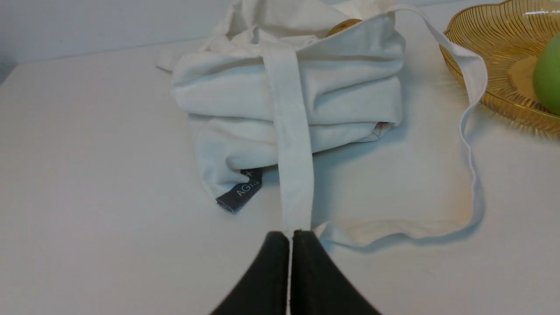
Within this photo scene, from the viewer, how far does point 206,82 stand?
310 mm

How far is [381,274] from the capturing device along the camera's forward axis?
261 millimetres

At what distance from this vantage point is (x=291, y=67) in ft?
0.941

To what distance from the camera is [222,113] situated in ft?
1.025

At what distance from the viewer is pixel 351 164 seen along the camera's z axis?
0.344 meters

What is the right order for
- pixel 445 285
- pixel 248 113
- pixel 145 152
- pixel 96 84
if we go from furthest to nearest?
pixel 96 84 → pixel 145 152 → pixel 248 113 → pixel 445 285

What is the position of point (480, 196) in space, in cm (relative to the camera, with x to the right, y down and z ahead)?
(15.0, 2.6, 30.0)

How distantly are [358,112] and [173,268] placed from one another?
184 mm

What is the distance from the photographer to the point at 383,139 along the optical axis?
1.197 feet

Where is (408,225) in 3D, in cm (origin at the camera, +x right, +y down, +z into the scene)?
(9.2, 4.6, 28.8)

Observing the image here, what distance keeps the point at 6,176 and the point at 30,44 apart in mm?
255

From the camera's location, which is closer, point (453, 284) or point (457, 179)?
point (453, 284)

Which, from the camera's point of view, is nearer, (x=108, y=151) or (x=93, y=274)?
(x=93, y=274)

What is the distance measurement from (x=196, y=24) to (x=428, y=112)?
0.337 metres

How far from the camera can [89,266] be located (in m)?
0.288

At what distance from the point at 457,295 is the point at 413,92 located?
0.234 meters

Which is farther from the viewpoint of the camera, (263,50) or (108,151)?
(108,151)

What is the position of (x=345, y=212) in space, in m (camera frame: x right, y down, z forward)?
(0.049, 0.039, 0.303)

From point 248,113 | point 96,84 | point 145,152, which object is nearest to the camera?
point 248,113

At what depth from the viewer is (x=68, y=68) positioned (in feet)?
1.754

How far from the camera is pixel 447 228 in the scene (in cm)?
28.2

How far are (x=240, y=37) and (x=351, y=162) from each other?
0.143m

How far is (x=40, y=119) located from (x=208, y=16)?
247 mm
